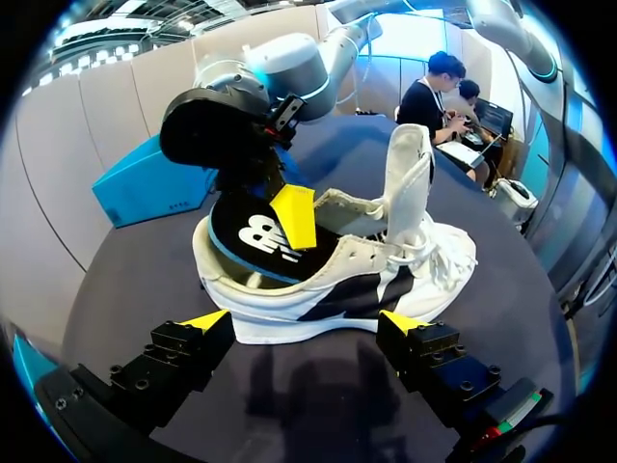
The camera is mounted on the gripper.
Can you measure the surface at x=339, y=126 to the surface at x=297, y=327?
Roughly 72.5 cm
For this image, determine the depth of the surface at x=398, y=110.
Roughly 108.8 cm
Identify whichever of the surface at x=339, y=126 and the surface at x=301, y=317 lies farther from the camera.
The surface at x=339, y=126
depth of the surface at x=297, y=327
Roughly 16.6 cm
